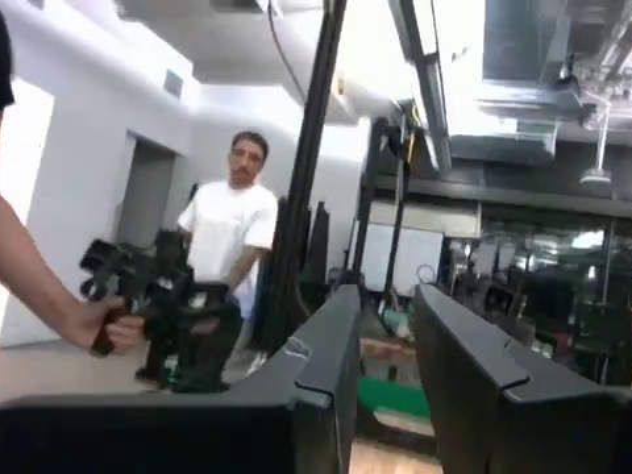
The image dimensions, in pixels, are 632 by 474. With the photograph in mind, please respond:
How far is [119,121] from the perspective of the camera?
4.364 metres

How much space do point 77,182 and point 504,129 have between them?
4.245 m

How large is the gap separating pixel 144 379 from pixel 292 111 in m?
4.188

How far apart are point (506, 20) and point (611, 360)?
3489 millimetres

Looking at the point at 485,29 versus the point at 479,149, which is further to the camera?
the point at 479,149

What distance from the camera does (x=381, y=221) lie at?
15.266 ft

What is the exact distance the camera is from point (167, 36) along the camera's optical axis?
4278mm

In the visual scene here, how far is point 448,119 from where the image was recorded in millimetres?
4497

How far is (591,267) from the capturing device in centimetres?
437.5

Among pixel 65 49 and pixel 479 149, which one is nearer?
pixel 65 49

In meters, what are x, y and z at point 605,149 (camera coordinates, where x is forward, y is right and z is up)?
(4.516, 3.254, 0.987)

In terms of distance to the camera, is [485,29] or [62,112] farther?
[62,112]

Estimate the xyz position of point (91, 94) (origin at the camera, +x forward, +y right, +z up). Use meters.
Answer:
(4.131, -2.068, 1.324)

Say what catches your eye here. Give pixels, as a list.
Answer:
- white shirt (232, 224)

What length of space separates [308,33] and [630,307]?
423.8 cm

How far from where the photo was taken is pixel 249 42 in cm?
410.3

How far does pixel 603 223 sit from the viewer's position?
4430 mm

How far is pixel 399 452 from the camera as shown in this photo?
749 millimetres
